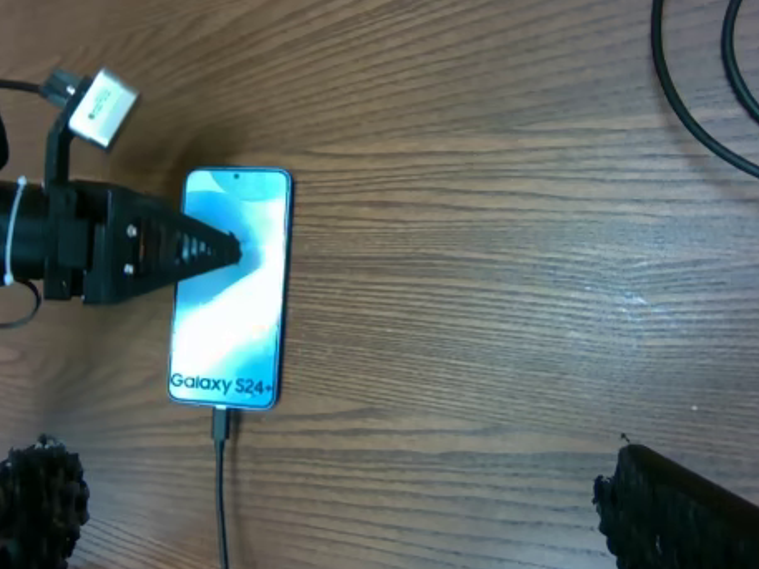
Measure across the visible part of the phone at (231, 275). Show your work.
Real span ≈ 15.8 cm
Opposite edges: (222, 405), (239, 168)
Apparent span = sqrt((239 - 222)^2 + (405 - 168)^2) = 238 px
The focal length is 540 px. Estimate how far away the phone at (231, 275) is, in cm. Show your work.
Depth = focal length * real span / apparent span = 540 * 15.8 / 238 = 35.8 cm
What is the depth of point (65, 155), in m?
0.30
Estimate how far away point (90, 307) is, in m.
0.45
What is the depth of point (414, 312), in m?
0.32
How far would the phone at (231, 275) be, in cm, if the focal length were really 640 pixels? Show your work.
Depth = focal length * real span / apparent span = 640 * 15.8 / 238 = 42.5 cm
